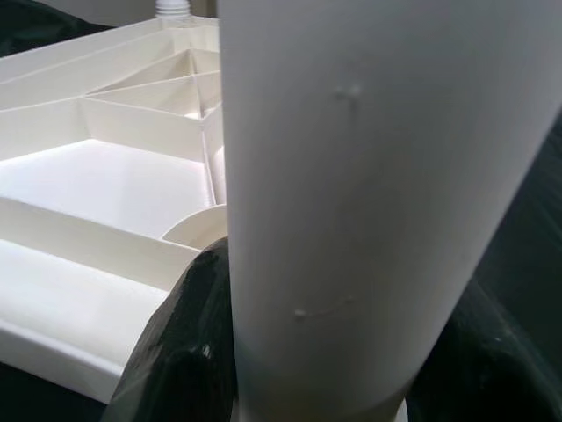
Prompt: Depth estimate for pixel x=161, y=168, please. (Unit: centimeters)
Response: Approx. 23.0 centimeters.

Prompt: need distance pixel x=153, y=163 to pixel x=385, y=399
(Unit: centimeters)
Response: Approx. 21.1 centimeters.

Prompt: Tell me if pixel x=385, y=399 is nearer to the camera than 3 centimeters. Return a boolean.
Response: False

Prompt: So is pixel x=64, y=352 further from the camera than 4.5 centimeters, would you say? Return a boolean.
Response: True

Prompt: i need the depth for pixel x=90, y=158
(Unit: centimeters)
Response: Approx. 23.6 centimeters.

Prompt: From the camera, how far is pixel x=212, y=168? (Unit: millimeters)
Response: Approx. 226 millimeters.

